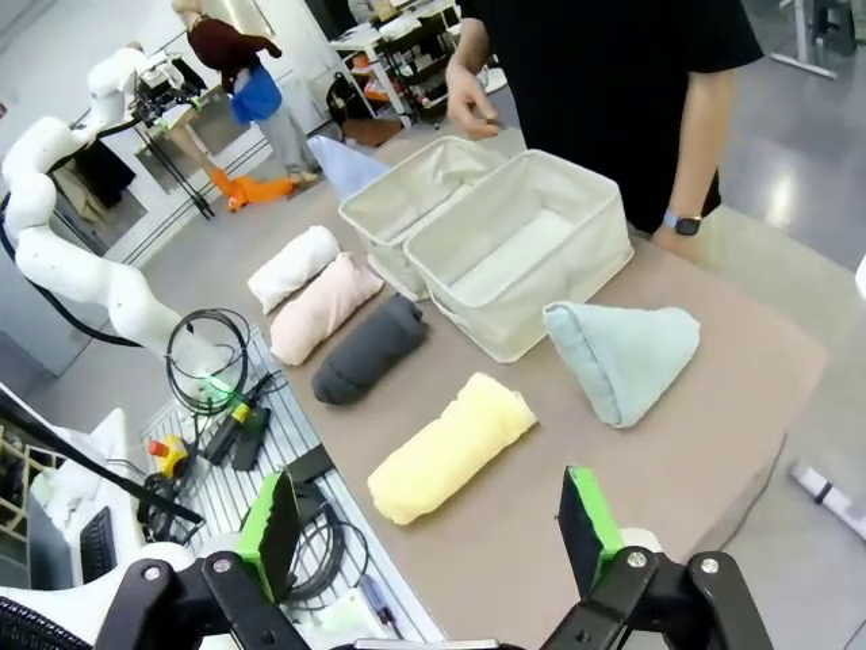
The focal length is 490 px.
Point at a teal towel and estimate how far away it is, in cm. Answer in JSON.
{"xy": [627, 355], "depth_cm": 50.5}
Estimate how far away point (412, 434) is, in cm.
69.9
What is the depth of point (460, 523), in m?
0.59
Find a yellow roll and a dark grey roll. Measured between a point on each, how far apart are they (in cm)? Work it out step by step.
Yellow roll: at (489, 416), depth ~ 59.1 cm
Dark grey roll: at (393, 332), depth ~ 75.7 cm
Gap across the image ~ 16.6 cm
Depth gap = 75.7 - 59.1 = 16.6 cm
Straight-line distance = sqrt(gap across the image**2 + depth gap**2) = sqrt(16.6**2 + 16.6**2) = 23.5 cm
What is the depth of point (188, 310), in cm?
304.7
